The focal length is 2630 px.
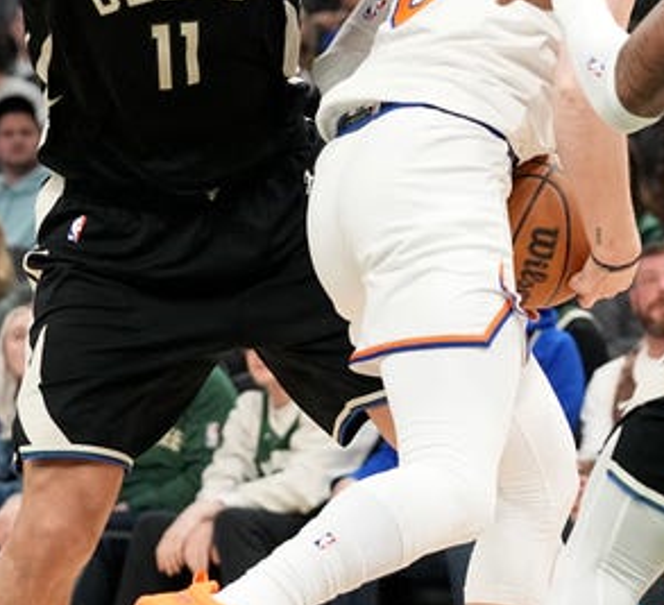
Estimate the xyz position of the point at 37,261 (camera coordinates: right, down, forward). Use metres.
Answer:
(-0.65, -0.09, 5.83)

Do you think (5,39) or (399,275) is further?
(5,39)

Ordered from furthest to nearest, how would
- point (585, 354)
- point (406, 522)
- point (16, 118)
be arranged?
point (16, 118)
point (585, 354)
point (406, 522)

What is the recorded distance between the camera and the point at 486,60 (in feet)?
17.8

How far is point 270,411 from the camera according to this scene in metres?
10.3

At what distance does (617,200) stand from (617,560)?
1195mm

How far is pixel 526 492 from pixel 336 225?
725 mm

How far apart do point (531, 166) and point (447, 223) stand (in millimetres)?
471

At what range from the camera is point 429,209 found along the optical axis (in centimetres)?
522

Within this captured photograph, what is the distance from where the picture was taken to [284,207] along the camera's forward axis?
5.73m

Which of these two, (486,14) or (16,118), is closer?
(486,14)

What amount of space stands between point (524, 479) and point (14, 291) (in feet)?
22.2

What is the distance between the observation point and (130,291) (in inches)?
223

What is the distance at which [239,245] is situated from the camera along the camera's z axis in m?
5.65

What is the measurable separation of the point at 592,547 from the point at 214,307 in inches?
55.4

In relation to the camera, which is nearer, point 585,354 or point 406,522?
point 406,522

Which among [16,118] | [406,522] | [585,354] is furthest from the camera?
[16,118]

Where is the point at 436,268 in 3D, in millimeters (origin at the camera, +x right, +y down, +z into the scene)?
(204, -66, 5160)

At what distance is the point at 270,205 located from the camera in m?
5.73

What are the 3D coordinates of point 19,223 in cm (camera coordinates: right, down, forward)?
(-153, -39, 1300)

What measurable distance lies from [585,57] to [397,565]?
1046mm

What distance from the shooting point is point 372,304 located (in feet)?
17.2

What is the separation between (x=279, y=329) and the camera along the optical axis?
5.68 metres
